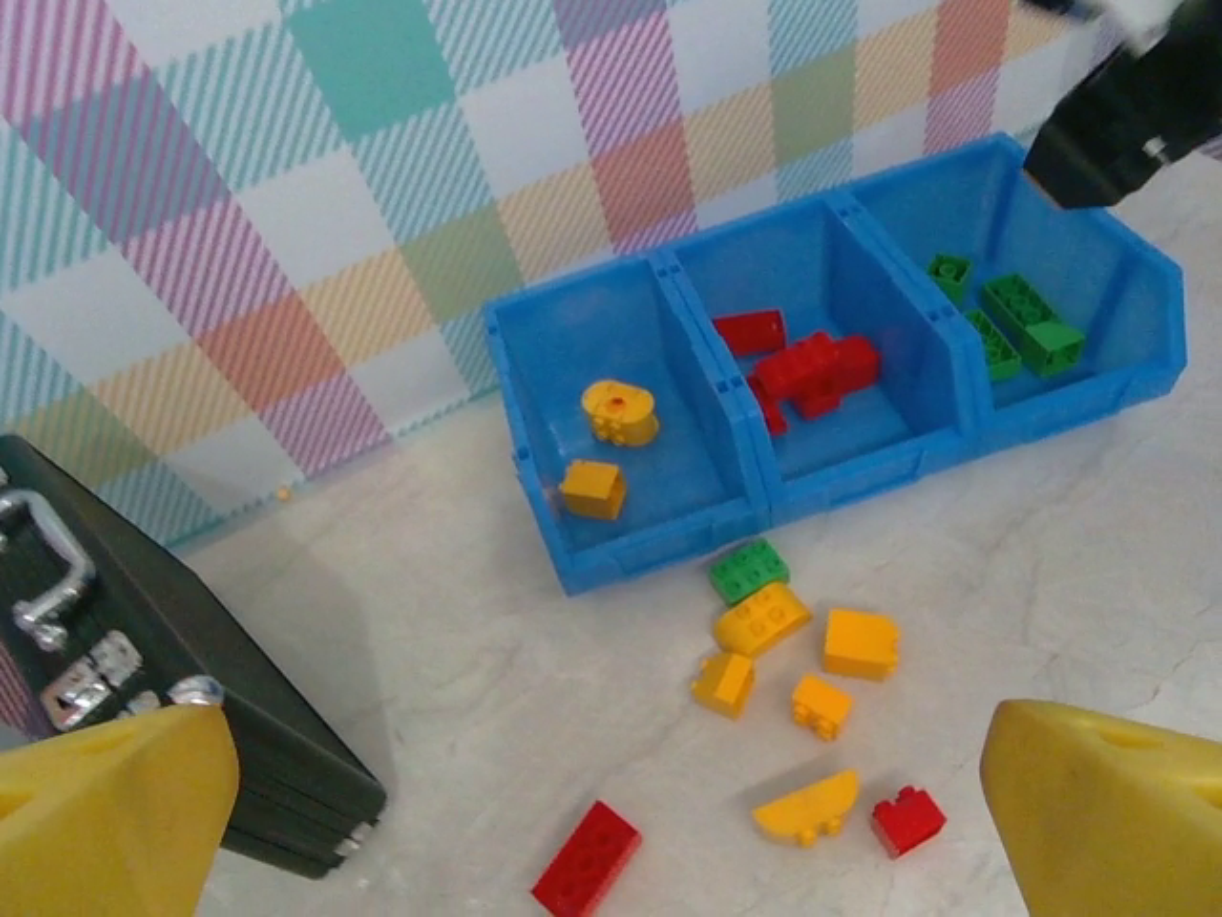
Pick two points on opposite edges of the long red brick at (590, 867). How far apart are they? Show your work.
Real size ≈ 3.4 cm
Edge pixels: (562, 847), (612, 883)
Apparent size = √((612 − 562)² + (883 − 847)²) = 62 px
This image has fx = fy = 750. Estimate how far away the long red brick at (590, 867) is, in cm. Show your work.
Distance from the camera = focal length × real size / apparent size = 750 × 3.4 / 62 = 41.1 cm
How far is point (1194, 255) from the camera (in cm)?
64.1
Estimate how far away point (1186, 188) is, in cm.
69.2
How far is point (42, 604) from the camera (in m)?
0.36
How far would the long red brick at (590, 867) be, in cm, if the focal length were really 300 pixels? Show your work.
Distance from the camera = focal length × real size / apparent size = 300 × 3.4 / 62 = 16.5 cm
